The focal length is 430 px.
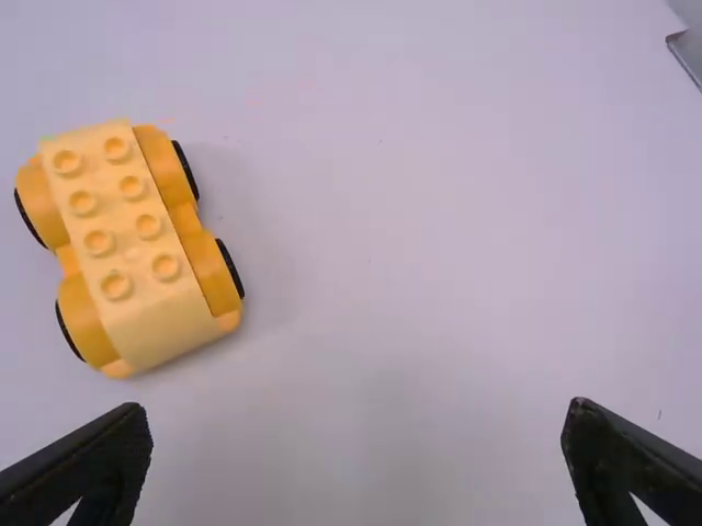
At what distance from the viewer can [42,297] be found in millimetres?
172

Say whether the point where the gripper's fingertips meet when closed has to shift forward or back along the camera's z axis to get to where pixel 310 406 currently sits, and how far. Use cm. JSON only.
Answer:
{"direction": "forward", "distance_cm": 8.5}

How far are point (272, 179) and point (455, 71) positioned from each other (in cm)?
13.2

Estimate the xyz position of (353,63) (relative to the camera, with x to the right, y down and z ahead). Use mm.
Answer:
(1, -115, 240)

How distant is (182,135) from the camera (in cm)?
20.6

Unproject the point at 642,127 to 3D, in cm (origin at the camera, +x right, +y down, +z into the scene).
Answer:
(18.5, -9.0, 27.2)

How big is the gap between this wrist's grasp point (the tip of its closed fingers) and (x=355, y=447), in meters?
0.092

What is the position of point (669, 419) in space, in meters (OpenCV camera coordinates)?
(0.158, 0.075, 0.211)

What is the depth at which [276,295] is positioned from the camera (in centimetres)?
19.1

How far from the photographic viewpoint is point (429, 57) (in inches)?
9.95

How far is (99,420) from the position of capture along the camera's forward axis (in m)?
0.081

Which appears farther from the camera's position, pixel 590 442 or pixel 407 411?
pixel 407 411

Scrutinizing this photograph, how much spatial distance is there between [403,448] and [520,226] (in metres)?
0.129

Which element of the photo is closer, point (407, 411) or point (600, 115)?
point (407, 411)

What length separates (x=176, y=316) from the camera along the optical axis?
145 mm

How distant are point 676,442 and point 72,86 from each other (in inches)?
13.31

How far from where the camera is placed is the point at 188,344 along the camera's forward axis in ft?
0.514

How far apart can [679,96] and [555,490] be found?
0.889ft

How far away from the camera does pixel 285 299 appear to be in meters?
0.191

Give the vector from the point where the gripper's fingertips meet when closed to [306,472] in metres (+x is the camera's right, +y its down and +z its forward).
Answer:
(-0.019, 0.047, 0.076)

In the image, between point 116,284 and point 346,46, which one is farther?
point 346,46

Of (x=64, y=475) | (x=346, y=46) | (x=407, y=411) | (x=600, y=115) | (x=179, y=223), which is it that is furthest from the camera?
(x=600, y=115)

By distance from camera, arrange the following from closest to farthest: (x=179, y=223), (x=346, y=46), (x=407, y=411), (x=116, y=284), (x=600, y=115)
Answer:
1. (x=116, y=284)
2. (x=179, y=223)
3. (x=407, y=411)
4. (x=346, y=46)
5. (x=600, y=115)

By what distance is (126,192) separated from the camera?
0.492ft

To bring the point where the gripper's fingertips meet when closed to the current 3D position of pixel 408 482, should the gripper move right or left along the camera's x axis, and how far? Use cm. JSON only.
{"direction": "right", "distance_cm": 2.3}

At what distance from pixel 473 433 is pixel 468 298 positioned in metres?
0.062

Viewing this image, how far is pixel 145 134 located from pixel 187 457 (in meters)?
0.127
